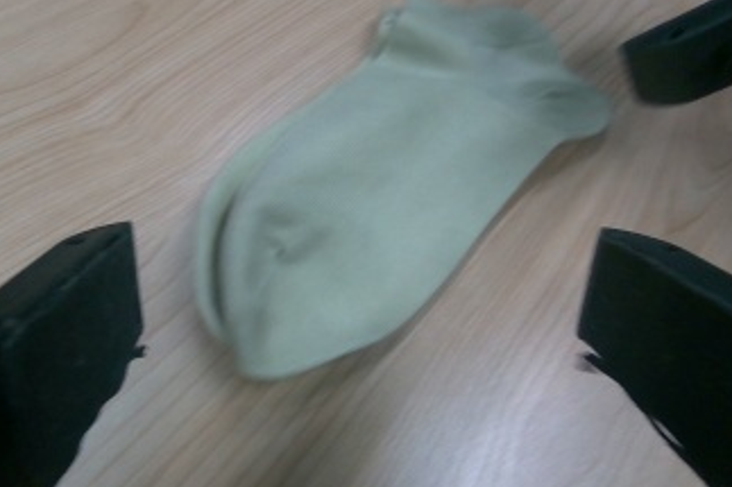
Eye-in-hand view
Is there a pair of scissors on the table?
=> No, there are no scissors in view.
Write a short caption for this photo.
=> Pale green sock on a wood-grain surface
How wide is the sock at (377, 198) from the gripper's point of view in centimetres? Tell me briefly.
=> I'd say 8.4 cm.
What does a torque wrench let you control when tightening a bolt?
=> How much torque is applied
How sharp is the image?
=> Soft and slightly blurry
